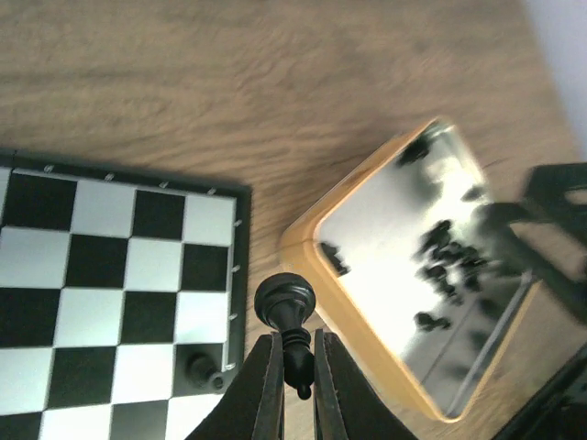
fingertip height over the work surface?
16.7 cm.
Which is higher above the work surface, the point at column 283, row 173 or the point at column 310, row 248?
The point at column 310, row 248.
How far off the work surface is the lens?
25.6 cm.
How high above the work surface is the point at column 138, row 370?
1.7 cm.
